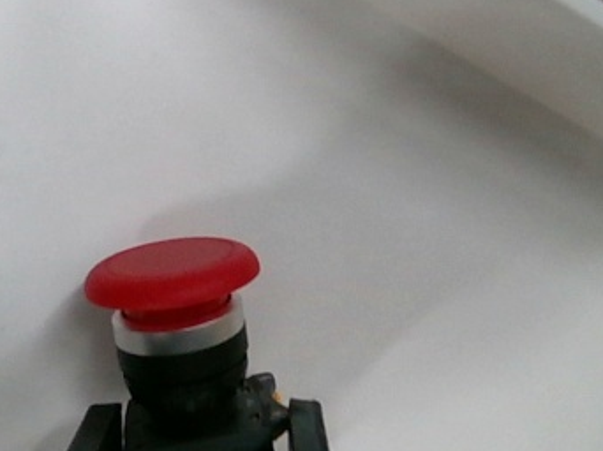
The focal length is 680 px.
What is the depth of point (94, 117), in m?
0.173
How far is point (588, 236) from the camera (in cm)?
20.4
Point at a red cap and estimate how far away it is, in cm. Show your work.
Position in the image: (170, 284)
Opposite edges: (88, 298), (258, 270)
Span in pixels = sqrt((258 - 88)^2 + (298 - 270)^2) = 172 px
Actual span ≈ 4.0 cm
Depth = focal length * actual span / span in pixels = 680 * 4.0 / 172 = 15.8 cm
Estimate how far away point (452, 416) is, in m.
0.207
